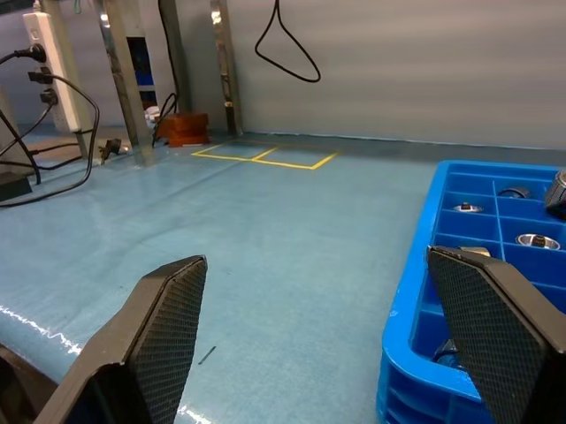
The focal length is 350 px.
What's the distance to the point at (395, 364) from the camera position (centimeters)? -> 15.3 cm.
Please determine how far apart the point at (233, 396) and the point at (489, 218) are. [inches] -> 10.6 in.
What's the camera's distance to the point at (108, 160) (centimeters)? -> 75.8 cm.
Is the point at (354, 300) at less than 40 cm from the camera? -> Yes.
